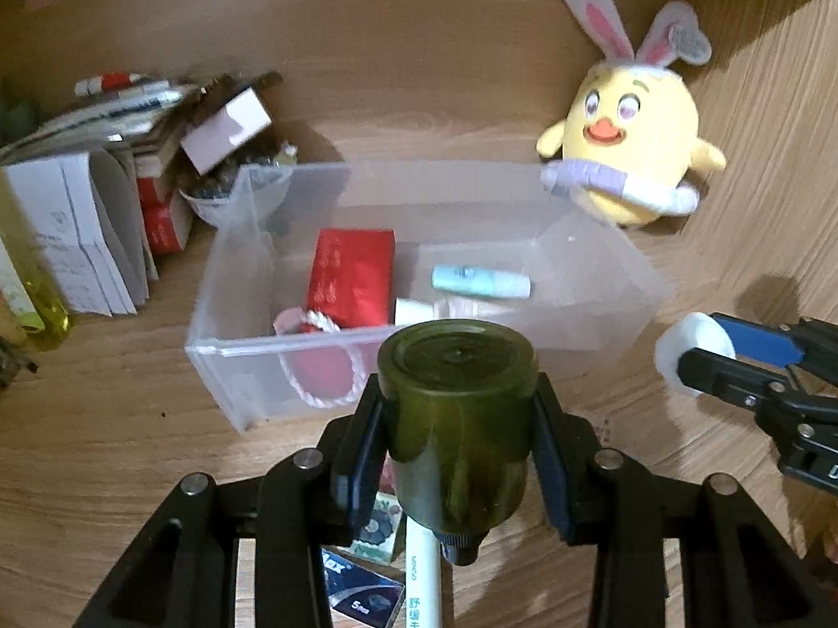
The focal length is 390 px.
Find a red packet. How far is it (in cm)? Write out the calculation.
Location: (352, 275)
Opposite edges: (310, 276), (392, 280)
Size in pixels = √((392 − 310)² + (280 − 276)²) = 82 px
Actual size ≈ 5.6 cm
Distance from the camera = focal length × actual size ÷ size in pixels = 390 × 5.6 ÷ 82 = 26.6 cm
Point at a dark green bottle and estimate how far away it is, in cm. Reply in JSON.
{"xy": [457, 423], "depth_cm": 8.5}
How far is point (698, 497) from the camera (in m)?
0.063
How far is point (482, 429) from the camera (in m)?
0.087
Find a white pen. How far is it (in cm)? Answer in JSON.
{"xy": [423, 608], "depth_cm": 12.7}
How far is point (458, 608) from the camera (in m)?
0.139
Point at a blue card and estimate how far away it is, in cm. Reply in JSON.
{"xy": [361, 589], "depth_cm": 13.4}
